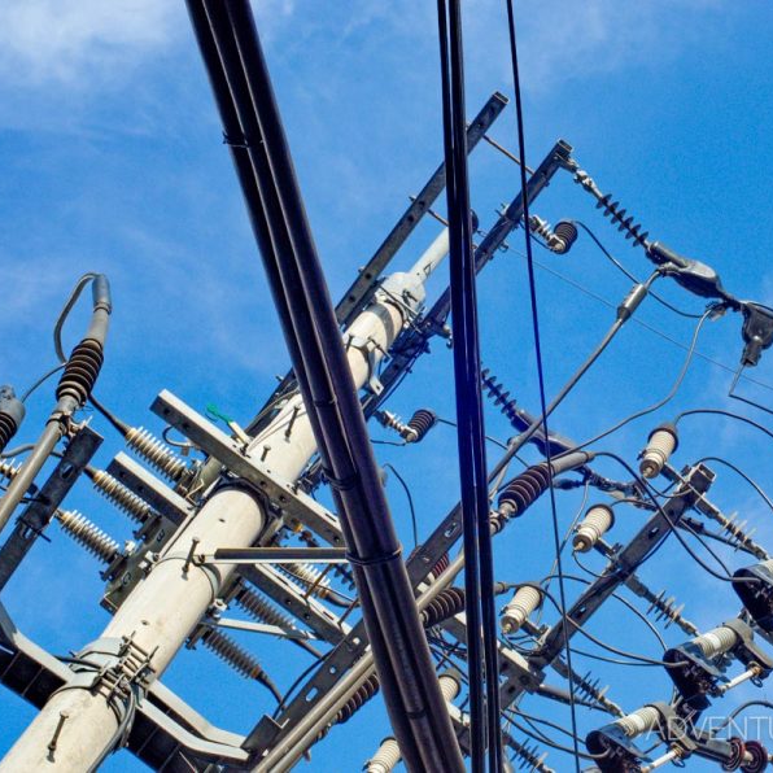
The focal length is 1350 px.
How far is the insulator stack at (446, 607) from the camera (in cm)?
895.3
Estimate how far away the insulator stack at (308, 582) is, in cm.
1010.2
